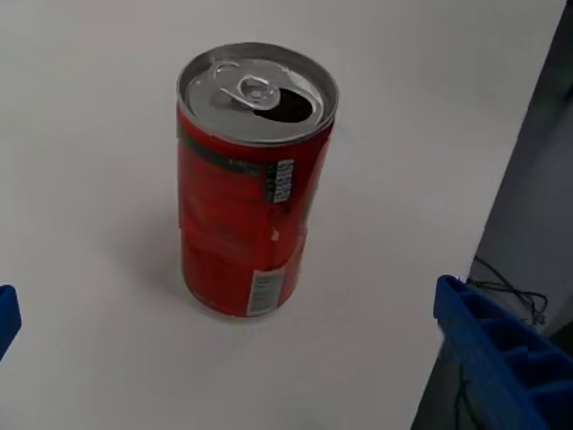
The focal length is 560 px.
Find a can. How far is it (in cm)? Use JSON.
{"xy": [251, 143], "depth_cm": 16.5}
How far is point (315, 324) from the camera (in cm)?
23.0
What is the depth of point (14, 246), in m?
0.251
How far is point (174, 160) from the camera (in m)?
0.297
